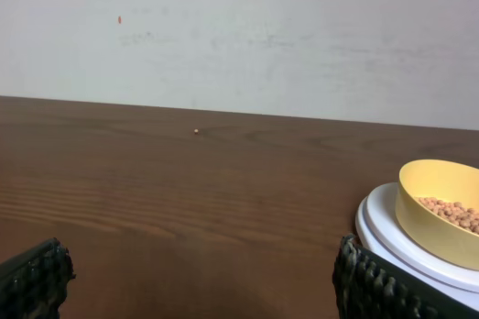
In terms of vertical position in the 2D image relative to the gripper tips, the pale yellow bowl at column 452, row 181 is further up.
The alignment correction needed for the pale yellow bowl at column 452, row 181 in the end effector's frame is 26 cm to the right and 9 cm down.
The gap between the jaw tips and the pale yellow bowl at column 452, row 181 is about 34 cm.
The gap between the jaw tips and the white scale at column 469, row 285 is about 28 cm.
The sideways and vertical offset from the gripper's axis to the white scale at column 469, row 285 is 22 cm to the right and 13 cm down.
